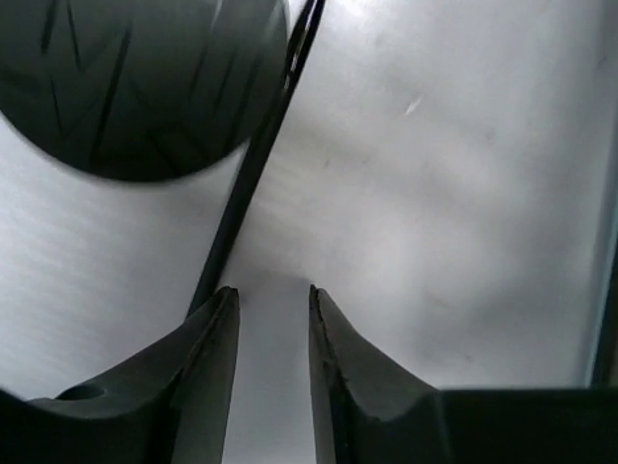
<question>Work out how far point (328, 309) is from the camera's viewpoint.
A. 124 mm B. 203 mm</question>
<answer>A. 124 mm</answer>
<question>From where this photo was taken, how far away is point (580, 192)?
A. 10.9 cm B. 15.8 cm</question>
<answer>B. 15.8 cm</answer>
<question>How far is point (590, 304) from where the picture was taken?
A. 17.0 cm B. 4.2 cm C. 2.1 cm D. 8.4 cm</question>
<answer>A. 17.0 cm</answer>
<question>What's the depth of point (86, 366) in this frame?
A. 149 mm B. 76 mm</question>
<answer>A. 149 mm</answer>
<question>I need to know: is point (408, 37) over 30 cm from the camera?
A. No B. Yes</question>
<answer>A. No</answer>
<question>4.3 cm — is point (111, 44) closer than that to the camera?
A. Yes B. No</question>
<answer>B. No</answer>
